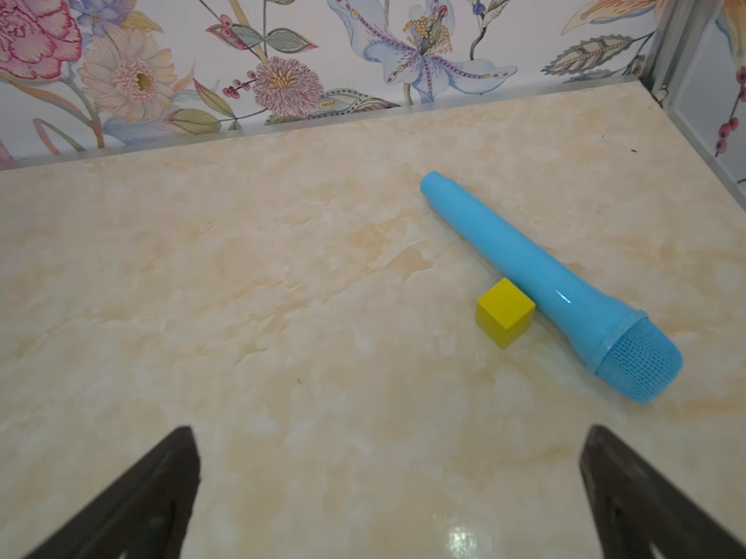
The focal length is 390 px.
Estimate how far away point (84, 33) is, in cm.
45.2
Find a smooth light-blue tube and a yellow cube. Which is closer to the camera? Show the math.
Smooth light-blue tube: pixel (591, 316), depth ~ 25.3 cm
Yellow cube: pixel (505, 309), depth ~ 27.9 cm
Compare the depths: 25.3 < 27.9
Closer: smooth light-blue tube
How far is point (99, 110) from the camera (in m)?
0.52
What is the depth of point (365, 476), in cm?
25.1
